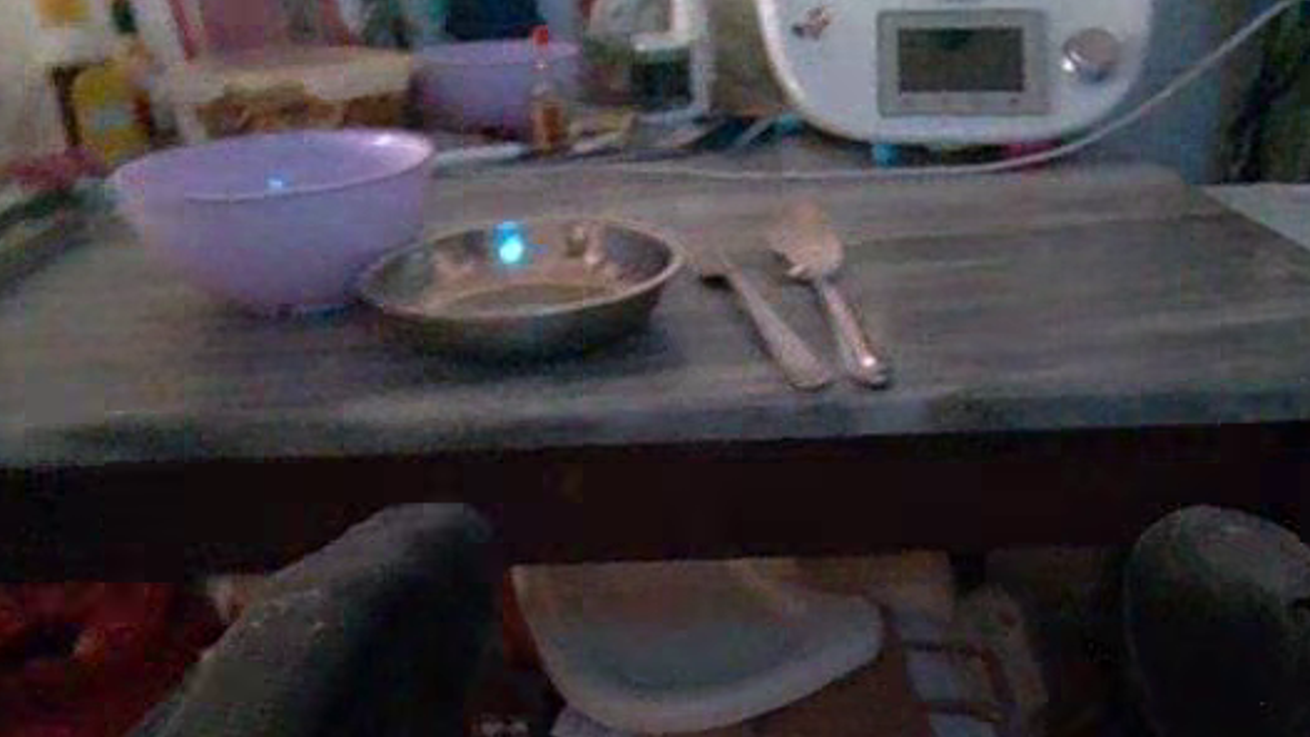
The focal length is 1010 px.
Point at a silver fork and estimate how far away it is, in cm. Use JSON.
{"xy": [800, 364], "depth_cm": 42.2}
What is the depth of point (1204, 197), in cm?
65.6
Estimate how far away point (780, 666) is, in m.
0.850
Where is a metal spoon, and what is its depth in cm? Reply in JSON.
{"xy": [805, 240], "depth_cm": 52.6}
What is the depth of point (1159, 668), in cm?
9.7
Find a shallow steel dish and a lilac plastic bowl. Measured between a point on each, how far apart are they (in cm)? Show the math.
Shallow steel dish: pixel (501, 277), depth ~ 48.9 cm
Lilac plastic bowl: pixel (270, 222), depth ~ 42.7 cm
Gap across the image ~ 8.5 cm
Depth gap = 48.9 - 42.7 = 6.2 cm
Total distance = sqrt(gap across the image**2 + depth gap**2) = sqrt(8.5**2 + 6.2**2) = 10.5 cm
